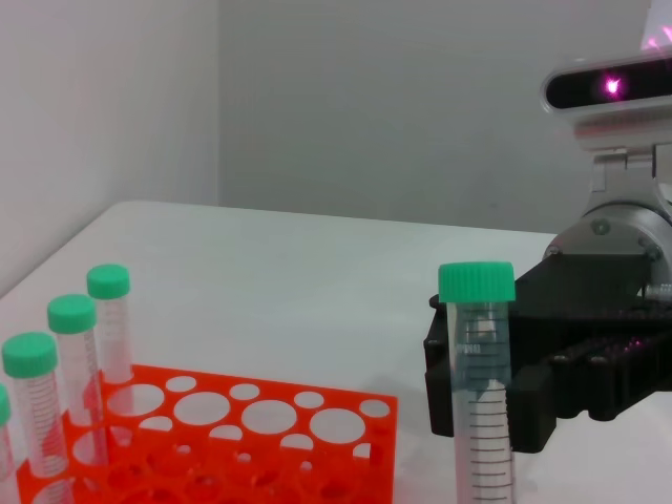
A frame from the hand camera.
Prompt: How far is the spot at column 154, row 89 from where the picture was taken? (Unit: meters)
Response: approx. 0.852 meters

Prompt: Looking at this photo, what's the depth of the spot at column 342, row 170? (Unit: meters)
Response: approx. 1.132 meters

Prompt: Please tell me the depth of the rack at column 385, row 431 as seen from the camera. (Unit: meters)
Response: approx. 0.332 meters

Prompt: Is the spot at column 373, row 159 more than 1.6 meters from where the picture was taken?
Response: no

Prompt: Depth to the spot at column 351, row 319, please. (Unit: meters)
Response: approx. 0.557 meters

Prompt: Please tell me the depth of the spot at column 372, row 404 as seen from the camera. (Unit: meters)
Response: approx. 0.374 meters

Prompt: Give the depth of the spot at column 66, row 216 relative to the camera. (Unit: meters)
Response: approx. 0.675 meters

